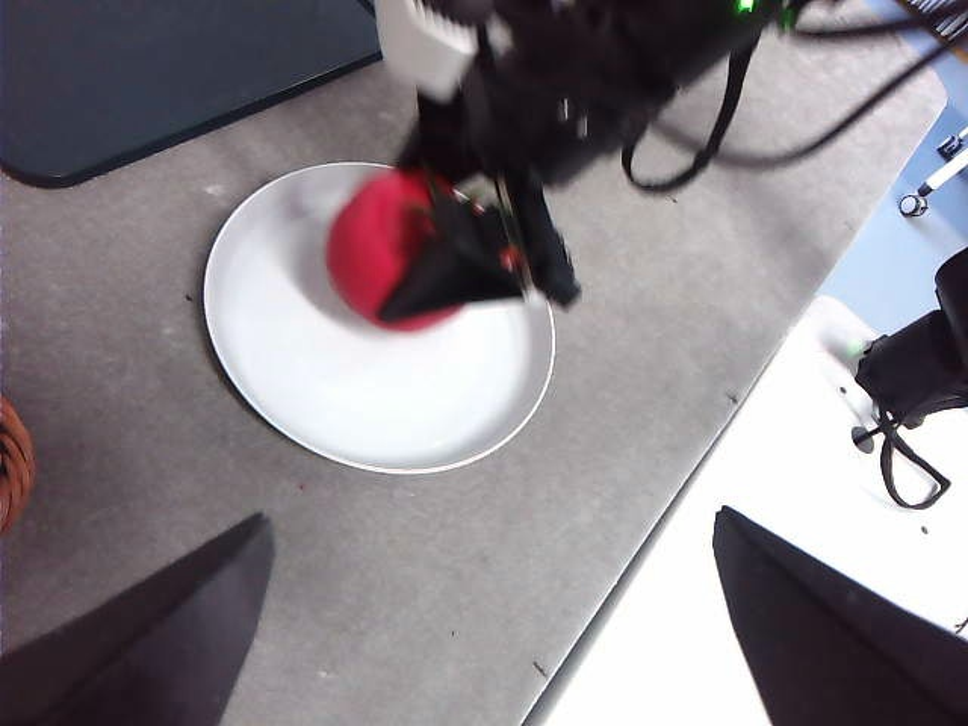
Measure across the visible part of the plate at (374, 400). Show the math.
Actual size ~ 18.2 cm
Edge pixels: (233, 215), (503, 443)
Size in the image = sqrt((503 - 233)**2 + (443 - 215)**2) = 353 px
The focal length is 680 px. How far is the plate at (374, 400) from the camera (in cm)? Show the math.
Distance = focal length * actual size / size in the image = 680 * 18.2 / 353 = 35.1 cm
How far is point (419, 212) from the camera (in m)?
0.325
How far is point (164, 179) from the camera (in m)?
0.365
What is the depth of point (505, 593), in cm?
33.8
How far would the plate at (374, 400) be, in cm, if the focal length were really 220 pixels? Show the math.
Distance = focal length * actual size / size in the image = 220 * 18.2 / 353 = 11.3 cm
